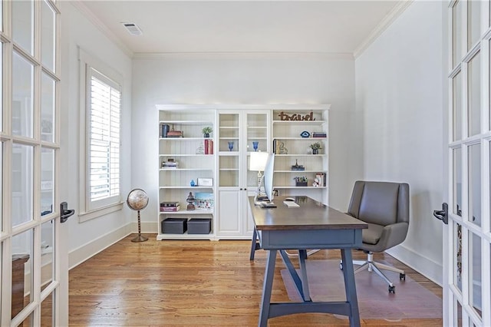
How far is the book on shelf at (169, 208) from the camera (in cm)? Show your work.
Endpoints: (160, 209), (180, 208)
Physical size ≈ 32.2 cm
Size in the image = √((180 - 160)² + (209 - 208)²) = 20 px
Focal length ≈ 280 px
Distance = focal length × physical size / size in the image = 280 × 32.2 / 20 = 450.8 cm
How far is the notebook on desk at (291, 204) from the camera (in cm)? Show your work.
Endpoints: (283, 201), (299, 206)
Physical size ≈ 16.7 cm
Size in the image = √((299 - 283)² + (206 - 201)²) = 17 px
Distance = focal length × physical size / size in the image = 280 × 16.7 / 17 = 275.1 cm
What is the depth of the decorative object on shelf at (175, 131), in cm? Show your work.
Endpoints: (167, 133), (183, 133)
Physical size ≈ 26.5 cm
Size in the image = 183 - 167 = 16 px
Distance = focal length × physical size / size in the image = 280 × 26.5 / 16 = 463.8 cm
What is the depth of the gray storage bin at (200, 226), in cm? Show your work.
Endpoints: (187, 226), (211, 226)
Physical size ≈ 38.7 cm
Size in the image = 211 - 187 = 24 px
Distance = focal length × physical size / size in the image = 280 × 38.7 / 24 = 451.5 cm
